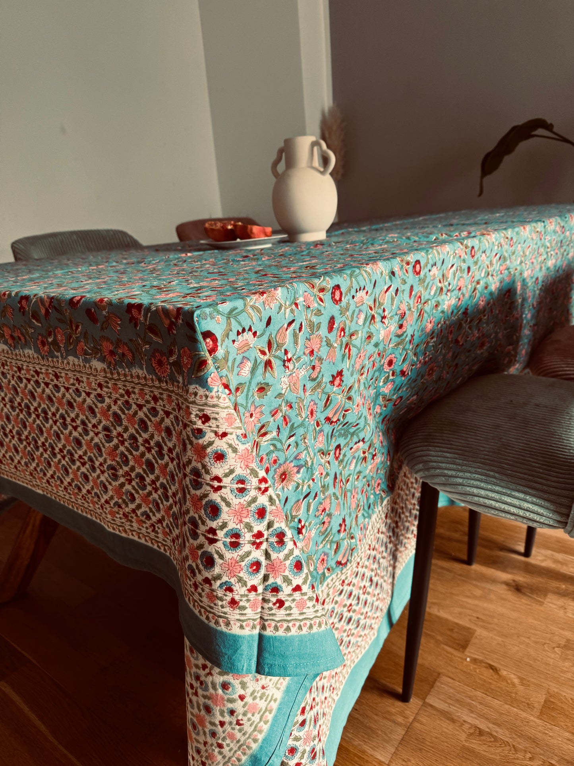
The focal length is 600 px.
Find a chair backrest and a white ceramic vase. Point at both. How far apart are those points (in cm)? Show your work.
Chair backrest: at (71, 243), depth ≈ 202.3 cm
White ceramic vase: at (304, 189), depth ≈ 124.5 cm
Gap across the image ≈ 76.5 cm
Depth gap = 202.3 − 124.5 = 77.8 cm
Distance = √(gap across the image² + depth gap²) = √(76.5² + 77.8²) = 109.1 cm
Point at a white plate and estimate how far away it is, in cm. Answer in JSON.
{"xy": [244, 243], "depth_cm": 132.5}
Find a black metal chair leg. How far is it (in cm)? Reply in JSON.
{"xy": [420, 584], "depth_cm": 112.8}
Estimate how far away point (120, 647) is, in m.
1.372
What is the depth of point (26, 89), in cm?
292.9
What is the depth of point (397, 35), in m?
3.002
